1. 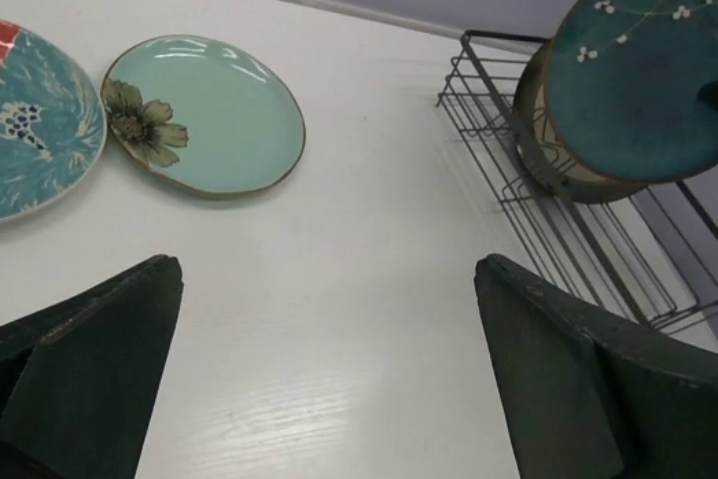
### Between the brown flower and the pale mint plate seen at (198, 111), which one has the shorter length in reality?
the brown flower

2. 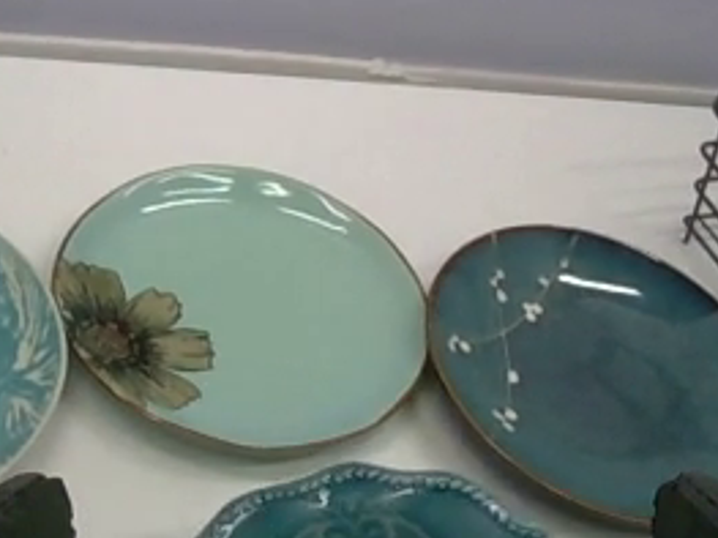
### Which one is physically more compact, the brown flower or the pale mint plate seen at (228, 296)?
the brown flower

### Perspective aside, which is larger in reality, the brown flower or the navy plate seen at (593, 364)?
the navy plate

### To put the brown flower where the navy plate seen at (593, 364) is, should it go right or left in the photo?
right

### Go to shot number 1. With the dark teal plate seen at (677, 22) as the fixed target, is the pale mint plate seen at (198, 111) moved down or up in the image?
up

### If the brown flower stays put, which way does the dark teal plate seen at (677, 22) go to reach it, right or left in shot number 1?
left

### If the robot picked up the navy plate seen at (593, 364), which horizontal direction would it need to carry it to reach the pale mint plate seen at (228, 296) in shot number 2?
left

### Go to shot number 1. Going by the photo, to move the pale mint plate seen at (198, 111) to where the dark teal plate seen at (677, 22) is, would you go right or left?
right

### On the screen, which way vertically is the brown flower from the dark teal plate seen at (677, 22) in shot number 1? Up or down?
down

